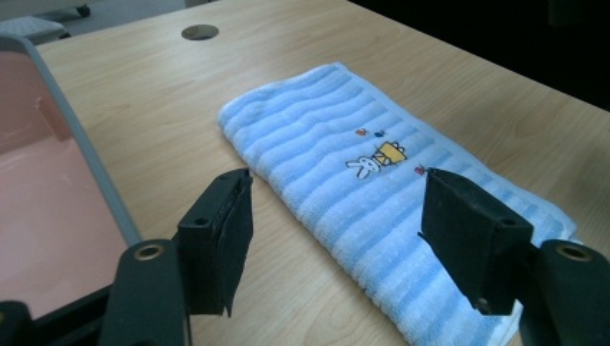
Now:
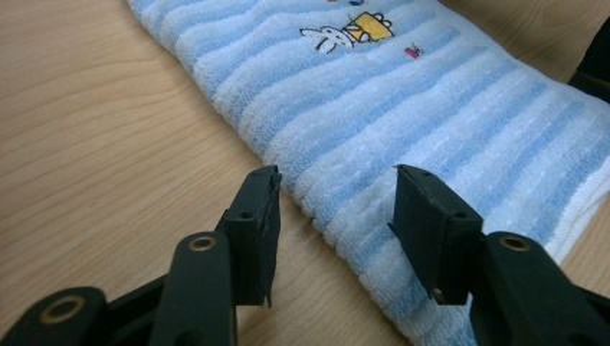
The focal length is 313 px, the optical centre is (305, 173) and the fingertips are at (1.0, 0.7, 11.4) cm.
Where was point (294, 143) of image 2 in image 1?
[351, 243]
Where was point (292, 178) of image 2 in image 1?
[351, 264]
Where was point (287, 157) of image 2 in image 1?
[347, 252]
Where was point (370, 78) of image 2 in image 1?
[393, 194]
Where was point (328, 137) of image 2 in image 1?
[370, 238]
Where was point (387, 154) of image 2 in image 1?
[408, 247]
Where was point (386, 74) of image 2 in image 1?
[403, 190]
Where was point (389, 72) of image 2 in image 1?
[405, 188]
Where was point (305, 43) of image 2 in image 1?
[350, 173]
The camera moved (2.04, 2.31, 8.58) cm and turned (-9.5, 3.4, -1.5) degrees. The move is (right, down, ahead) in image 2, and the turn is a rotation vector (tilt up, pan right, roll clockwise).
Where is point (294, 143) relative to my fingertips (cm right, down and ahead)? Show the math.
Same point in image 1: (351, 243)
Lens distortion: small
Without the rotation = (351, 243) rotated by (9.5, -3.4, 1.5) degrees = (330, 191)
Parallax in y = 191 - 143 = 48 px
Pixels from centre = 191 - 173 = 18 px
Depth = (focal length × move down - pixels from centre × move ahead) / parallax = (313 × 2.31 - 18 × 8.58) / 48 = (723.03 - 154.44) / 48 = 568.59 / 48 = 11.8 cm
Right of the camera = (x - centre x) × depth / focal length = (294 - 305) × 11.8 / 313 = -0.4 cm
Down from the camera = (y - centre y) × depth / focal length = (143 - 173) × 11.8 / 313 = -1.1 cm
From the fingertips = (right, down, depth) - fingertips = (-0.4, -1.1, 11.8) - (1.0, 0.7, 11.4) = (-1.4, -1.8, 0.4) cm
Between the fingers? maybe
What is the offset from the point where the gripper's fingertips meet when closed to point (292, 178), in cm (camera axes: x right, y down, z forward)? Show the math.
Same point in image 1: (351, 264)
Lens distortion: small
Without the rotation = (351, 264) rotated by (9.5, -3.4, 1.5) degrees = (329, 210)
Parallax in x = 329 - 292 = 37 px
Pixels from centre = 329 - 305 = 24 px
Depth = (focal length × move right - pixels from centre × move ahead) / parallax = (313 × 2.04 - 24 × 8.58) / 37 = (638.52 - 205.92) / 37 = 432.6 / 37 = 11.7 cm
Right of the camera = (x - centre x) × depth / focal length = (292 - 305) × 11.7 / 313 = -0.5 cm
Down from the camera = (y - centre y) × depth / focal length = (178 - 173) × 11.7 / 313 = 0.2 cm
From the fingertips = (right, down, depth) - fingertips = (-0.5, 0.2, 11.7) - (1.0, 0.7, 11.4) = (-1.5, -0.5, 0.3) cm
Between the fingers? maybe
